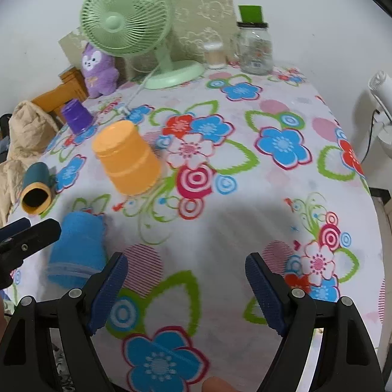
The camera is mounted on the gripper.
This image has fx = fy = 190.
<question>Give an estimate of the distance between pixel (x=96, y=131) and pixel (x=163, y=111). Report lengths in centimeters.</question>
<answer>Best guess: 16.5 centimeters.</answer>
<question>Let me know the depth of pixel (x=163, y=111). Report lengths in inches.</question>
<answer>Somewhere near 13.0 inches.</answer>
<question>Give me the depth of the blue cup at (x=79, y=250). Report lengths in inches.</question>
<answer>5.9 inches or so.</answer>
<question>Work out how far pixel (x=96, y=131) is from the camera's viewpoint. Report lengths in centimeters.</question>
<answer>About 35.7 centimeters from the camera.</answer>
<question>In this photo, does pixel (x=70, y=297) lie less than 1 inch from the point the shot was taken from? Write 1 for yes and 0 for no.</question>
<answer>0</answer>
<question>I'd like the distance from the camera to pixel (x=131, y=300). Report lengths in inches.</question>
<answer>About 6.2 inches from the camera.</answer>
